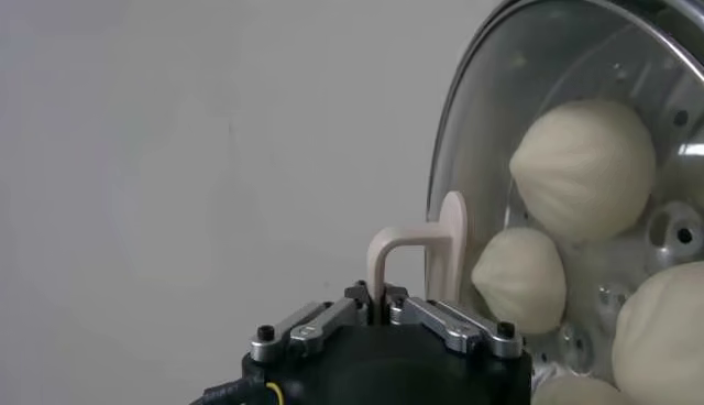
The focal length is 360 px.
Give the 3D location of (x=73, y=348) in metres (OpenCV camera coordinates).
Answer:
(-0.428, 0.215, 0.542)

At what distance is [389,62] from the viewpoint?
0.502m

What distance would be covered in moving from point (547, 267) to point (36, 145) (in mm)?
647

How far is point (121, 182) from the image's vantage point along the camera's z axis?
511mm

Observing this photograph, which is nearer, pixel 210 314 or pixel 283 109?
pixel 283 109

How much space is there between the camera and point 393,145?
0.518m

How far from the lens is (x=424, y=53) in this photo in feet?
1.646

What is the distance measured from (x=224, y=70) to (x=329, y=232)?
0.873 feet

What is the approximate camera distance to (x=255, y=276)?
53.5cm

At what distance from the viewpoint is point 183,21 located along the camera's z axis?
0.478 metres

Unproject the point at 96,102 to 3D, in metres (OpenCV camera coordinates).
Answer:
(-0.360, -0.143, 0.496)

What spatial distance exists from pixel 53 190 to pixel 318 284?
40.3 centimetres

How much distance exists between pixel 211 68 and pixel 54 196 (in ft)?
0.963

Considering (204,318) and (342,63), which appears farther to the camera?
(204,318)

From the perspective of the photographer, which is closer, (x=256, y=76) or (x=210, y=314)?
(x=256, y=76)

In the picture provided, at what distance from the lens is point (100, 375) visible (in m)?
0.548

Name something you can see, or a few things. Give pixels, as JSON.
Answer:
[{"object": "steamed baozi", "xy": [583, 168]}]

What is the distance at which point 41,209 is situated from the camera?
20.27 inches
